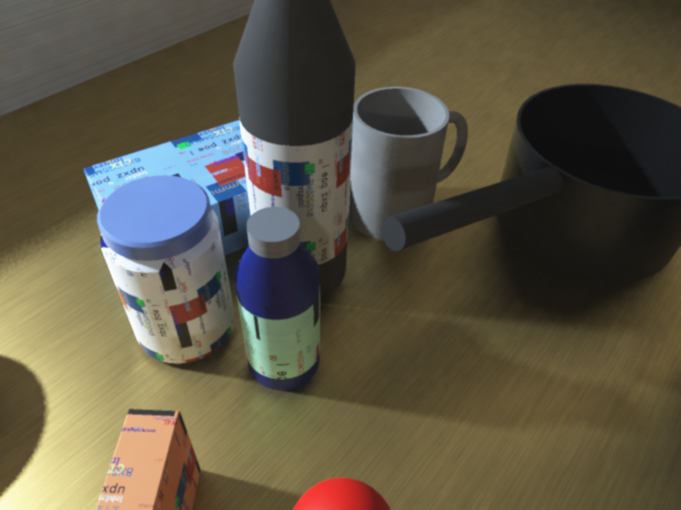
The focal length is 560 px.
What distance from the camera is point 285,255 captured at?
32.0cm

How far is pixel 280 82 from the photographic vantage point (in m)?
0.321

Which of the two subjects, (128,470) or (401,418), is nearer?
(128,470)

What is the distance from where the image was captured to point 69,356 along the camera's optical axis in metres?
0.413

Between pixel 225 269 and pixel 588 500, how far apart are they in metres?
0.277

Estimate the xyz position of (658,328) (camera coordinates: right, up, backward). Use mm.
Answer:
(252, -58, -445)

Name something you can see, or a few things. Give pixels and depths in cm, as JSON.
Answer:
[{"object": "bottle", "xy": [278, 301], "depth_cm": 33.0}, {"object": "pot", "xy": [575, 209], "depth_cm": 43.8}, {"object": "jar", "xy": [168, 266], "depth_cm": 33.7}, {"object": "mug", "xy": [398, 160], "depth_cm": 44.4}]

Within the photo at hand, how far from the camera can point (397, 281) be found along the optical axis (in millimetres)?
473

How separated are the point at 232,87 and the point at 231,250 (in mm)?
291

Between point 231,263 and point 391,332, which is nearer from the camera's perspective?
point 391,332

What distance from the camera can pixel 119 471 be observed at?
0.279 meters

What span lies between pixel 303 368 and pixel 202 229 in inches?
4.71

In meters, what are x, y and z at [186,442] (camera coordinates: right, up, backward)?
(-0.088, -0.107, -0.320)

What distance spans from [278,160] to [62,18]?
445 millimetres

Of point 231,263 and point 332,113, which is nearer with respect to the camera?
point 332,113

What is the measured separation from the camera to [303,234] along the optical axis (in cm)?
40.3

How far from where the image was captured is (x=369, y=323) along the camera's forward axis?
0.442m

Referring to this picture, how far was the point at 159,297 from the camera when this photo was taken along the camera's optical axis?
1.155ft
